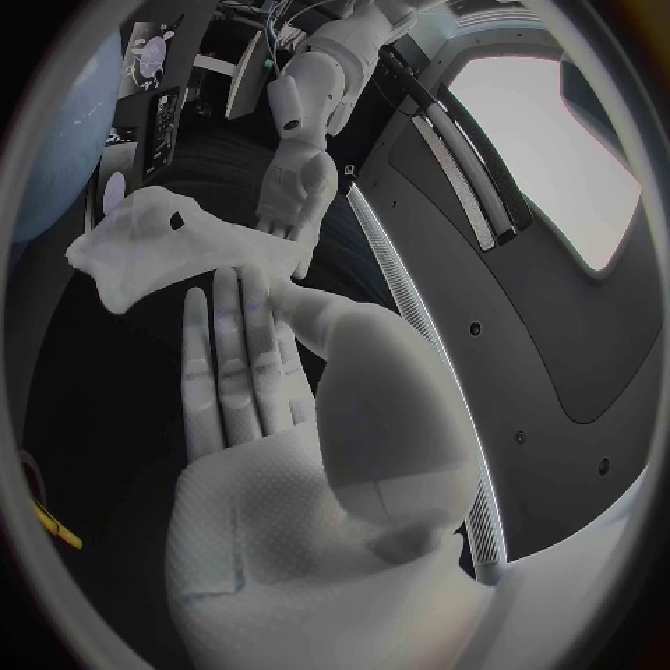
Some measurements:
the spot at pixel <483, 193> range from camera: 28.7cm.
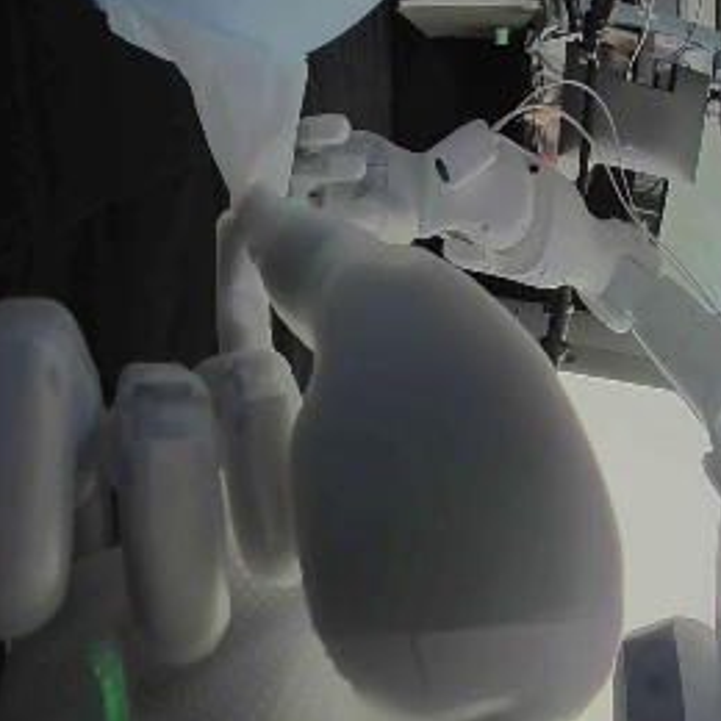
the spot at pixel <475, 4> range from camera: 113.8cm.
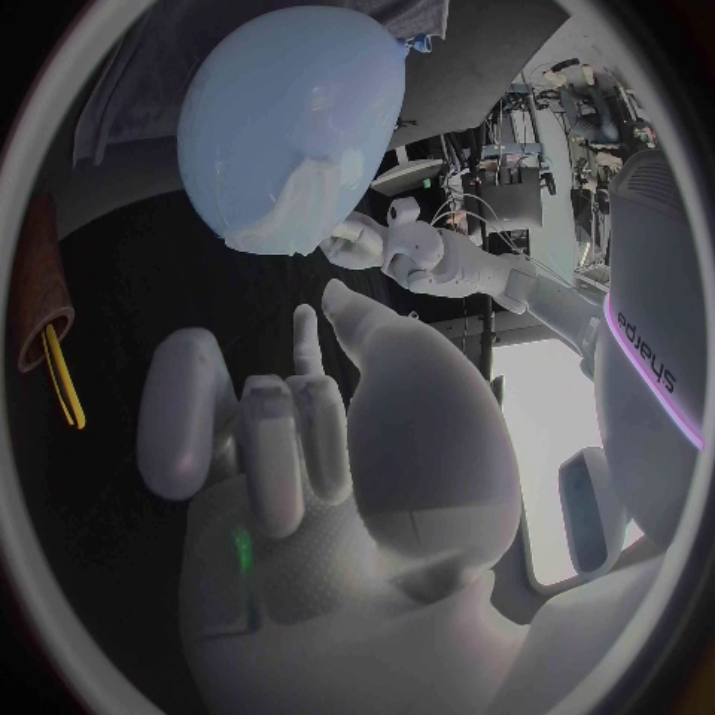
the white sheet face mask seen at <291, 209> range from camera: 11.9cm.
